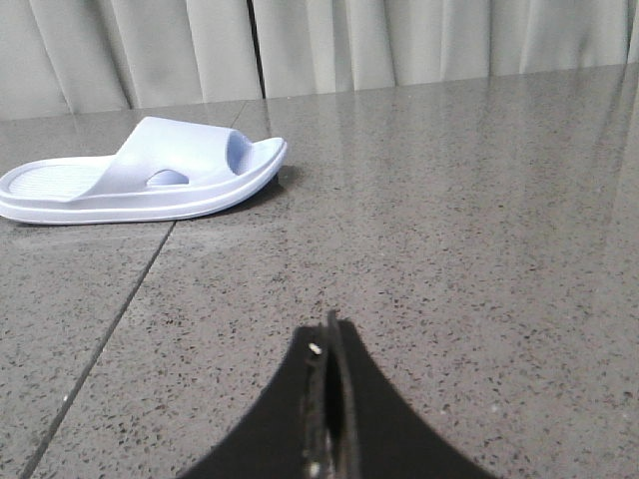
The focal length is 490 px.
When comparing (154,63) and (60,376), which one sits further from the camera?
(154,63)

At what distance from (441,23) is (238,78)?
29.6 centimetres

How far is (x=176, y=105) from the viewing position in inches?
29.19

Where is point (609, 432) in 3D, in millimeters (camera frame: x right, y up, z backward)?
(106, -74, -179)

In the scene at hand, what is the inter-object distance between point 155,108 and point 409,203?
0.506 meters

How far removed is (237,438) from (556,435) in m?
0.155

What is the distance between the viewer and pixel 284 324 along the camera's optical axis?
25.2 cm

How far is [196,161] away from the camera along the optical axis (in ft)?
1.242

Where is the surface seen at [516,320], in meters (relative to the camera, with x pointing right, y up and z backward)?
(0.097, -0.045, -0.238)

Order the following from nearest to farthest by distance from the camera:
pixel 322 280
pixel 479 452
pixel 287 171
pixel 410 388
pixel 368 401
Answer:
pixel 368 401 < pixel 479 452 < pixel 410 388 < pixel 322 280 < pixel 287 171

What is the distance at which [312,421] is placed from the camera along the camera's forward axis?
0.247 feet

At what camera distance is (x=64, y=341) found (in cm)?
25.7

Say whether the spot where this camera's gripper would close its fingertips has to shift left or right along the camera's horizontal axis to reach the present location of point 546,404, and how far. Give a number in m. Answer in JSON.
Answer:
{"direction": "right", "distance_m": 0.087}

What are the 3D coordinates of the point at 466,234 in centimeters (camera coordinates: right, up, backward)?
(9.6, -0.4, -31.6)

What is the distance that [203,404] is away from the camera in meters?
0.210

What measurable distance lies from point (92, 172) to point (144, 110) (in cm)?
34.0

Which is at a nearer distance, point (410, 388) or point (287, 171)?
point (410, 388)

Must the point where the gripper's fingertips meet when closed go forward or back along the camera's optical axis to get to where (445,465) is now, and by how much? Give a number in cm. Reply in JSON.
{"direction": "back", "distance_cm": 5.4}

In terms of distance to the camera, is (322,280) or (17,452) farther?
(322,280)

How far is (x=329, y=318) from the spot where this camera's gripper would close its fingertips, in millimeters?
114

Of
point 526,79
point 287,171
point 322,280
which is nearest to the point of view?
point 322,280

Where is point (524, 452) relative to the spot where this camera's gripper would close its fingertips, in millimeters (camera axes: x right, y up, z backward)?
(71, -48, -59)

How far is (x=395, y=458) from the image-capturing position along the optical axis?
6.4 centimetres

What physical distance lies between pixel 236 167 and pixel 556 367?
0.277 meters

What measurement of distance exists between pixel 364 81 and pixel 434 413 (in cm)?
59.5

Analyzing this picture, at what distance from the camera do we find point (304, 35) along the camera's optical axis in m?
0.693

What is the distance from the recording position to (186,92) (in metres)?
0.735
